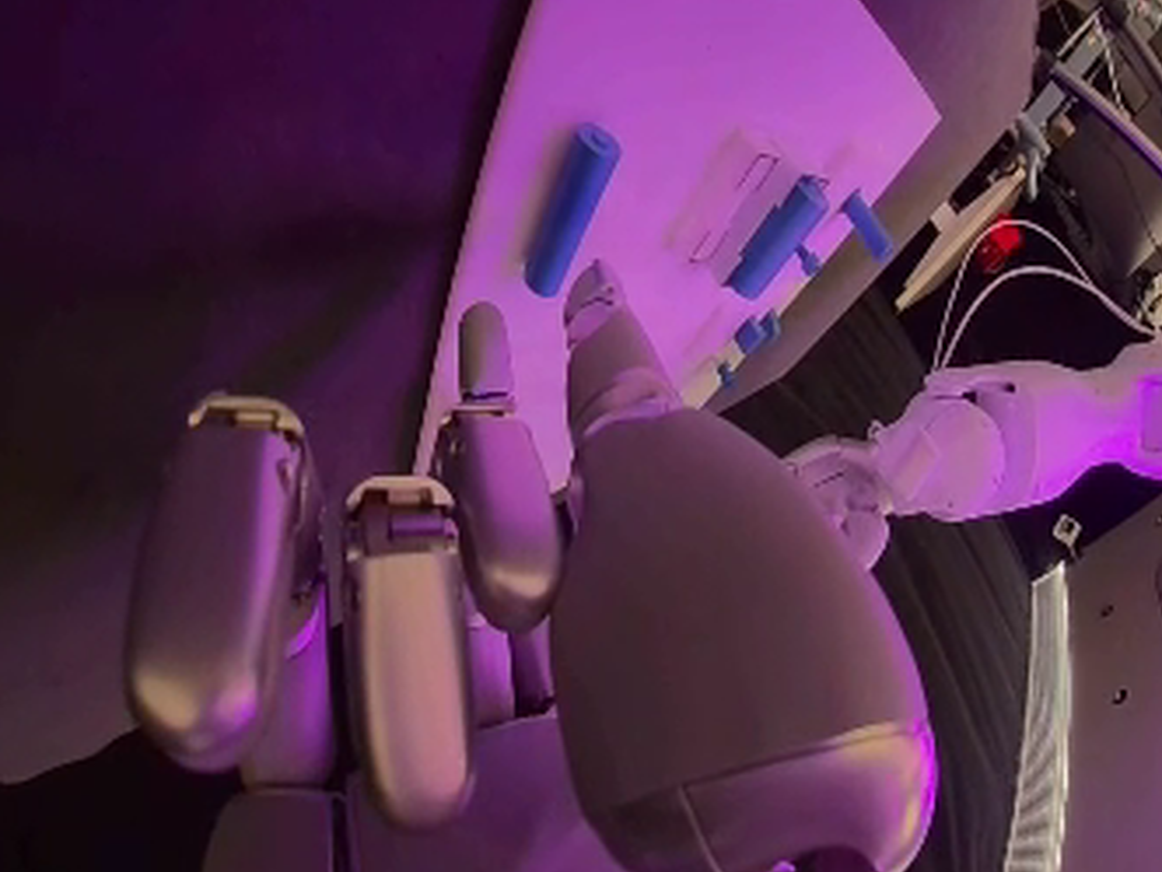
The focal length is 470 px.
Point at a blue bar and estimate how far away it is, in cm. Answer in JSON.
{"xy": [572, 208], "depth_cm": 13.6}
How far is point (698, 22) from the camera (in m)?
0.120
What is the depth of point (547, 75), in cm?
10.9
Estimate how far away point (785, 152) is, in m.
0.189
